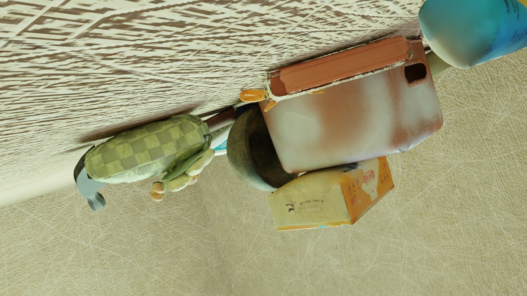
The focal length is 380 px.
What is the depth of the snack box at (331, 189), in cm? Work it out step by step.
Opposite edges: (271, 210), (394, 185)
Actual size parallel to the image plane ≈ 22.1 cm
Apparent size = √((394 − 271)² + (210 − 185)²) = 126 px
Depth = focal length × actual size / apparent size = 380 × 22.1 / 126 = 66.7 cm
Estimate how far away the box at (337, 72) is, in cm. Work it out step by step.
Opposite edges: (264, 88), (410, 48)
Actual size parallel to the image plane ≈ 18.3 cm
Apparent size = √((410 − 264)² + (88 − 48)²) = 151 px
Depth = focal length × actual size / apparent size = 380 × 18.3 / 151 = 46.1 cm
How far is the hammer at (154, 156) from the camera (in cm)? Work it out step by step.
Opposite edges: (74, 174), (236, 119)
Actual size parallel to the image plane ≈ 30.2 cm
Apparent size = √((236 − 74)² + (174 − 119)²) = 171 px
Depth = focal length × actual size / apparent size = 380 × 30.2 / 171 = 67.1 cm
